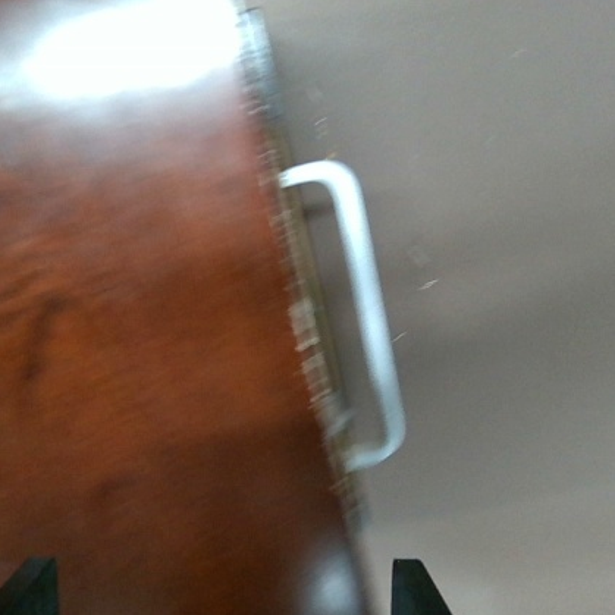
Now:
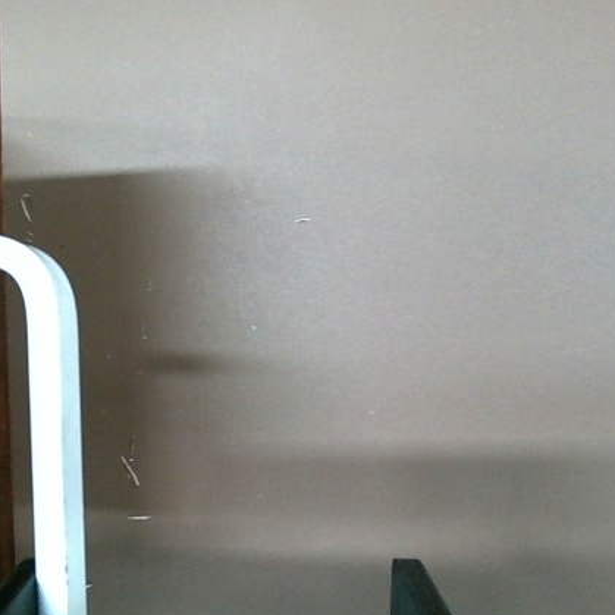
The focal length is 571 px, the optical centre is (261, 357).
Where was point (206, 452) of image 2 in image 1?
[464, 231]
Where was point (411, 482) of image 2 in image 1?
[599, 216]
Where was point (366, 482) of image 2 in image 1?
[570, 224]
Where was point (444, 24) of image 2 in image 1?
out of view
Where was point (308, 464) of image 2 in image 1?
[532, 222]
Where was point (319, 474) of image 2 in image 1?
[539, 227]
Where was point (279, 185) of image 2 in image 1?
[496, 31]
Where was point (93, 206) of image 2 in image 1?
[362, 77]
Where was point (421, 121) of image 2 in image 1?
out of view
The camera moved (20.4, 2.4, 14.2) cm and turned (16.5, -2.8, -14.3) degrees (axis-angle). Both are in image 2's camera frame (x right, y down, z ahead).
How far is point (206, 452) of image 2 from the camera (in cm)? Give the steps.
Match in image 1: (464, 231)
Lens distortion: small
Without the rotation = (464, 231) rotated by (-16.5, 2.8, 14.3) degrees = (499, 453)
Parallax in x = 499 - 206 = 293 px
Pixels from centre = 499 - 261 = 238 px
Depth = (focal length · move right - pixels from centre · move ahead) / parallax = (571 · 20.4 - 238 · 14.2) / 293 = (11648.4 - 3379.6) / 293 = 8268.8 / 293 = 28.2 cm
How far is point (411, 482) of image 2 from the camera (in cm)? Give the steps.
Match in image 1: (599, 216)
Lens distortion: small
Without the rotation = (599, 216) rotated by (-16.5, 2.8, 14.3) degrees = (639, 473)
Parallax in x = 639 - 411 = 228 px
Pixels from centre = 639 - 261 = 378 px
Depth = (focal length · move right - pixels from centre · move ahead) / parallax = (571 · 20.4 - 378 · 14.2) / 228 = (11648.4 - 5367.6) / 228 = 6280.8 / 228 = 27.5 cm
